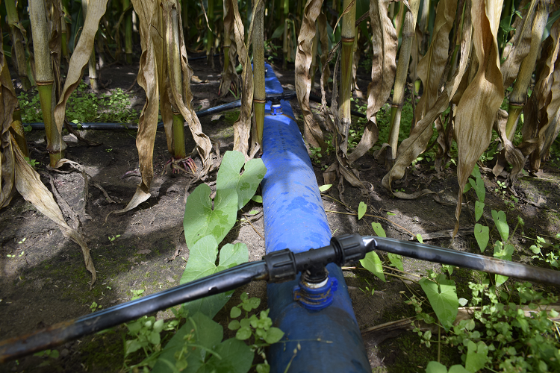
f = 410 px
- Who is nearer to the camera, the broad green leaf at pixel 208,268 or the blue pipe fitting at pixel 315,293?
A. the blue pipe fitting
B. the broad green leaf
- A. the blue pipe fitting
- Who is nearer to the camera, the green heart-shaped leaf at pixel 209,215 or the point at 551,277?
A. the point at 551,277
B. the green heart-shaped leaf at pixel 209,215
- A. the point at 551,277
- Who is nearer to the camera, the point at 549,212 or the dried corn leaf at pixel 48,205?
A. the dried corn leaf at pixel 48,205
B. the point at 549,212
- A. the dried corn leaf at pixel 48,205
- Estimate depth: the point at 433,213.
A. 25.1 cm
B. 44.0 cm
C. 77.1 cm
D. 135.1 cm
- C. 77.1 cm
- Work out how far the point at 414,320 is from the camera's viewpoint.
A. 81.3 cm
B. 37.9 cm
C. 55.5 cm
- C. 55.5 cm
